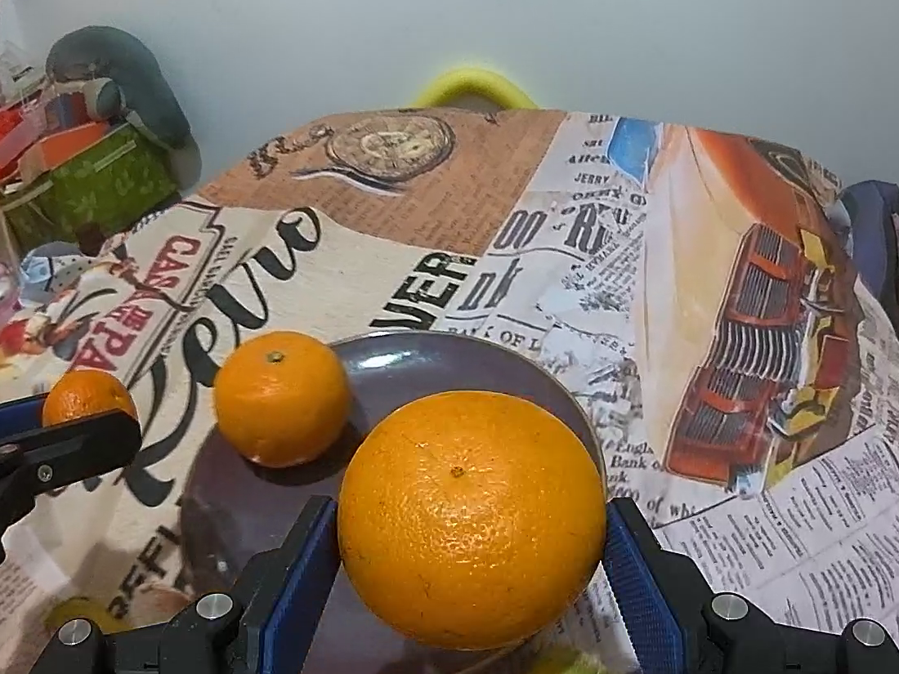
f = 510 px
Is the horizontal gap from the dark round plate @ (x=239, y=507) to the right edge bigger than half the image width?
yes
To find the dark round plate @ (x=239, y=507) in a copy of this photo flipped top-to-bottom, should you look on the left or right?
left
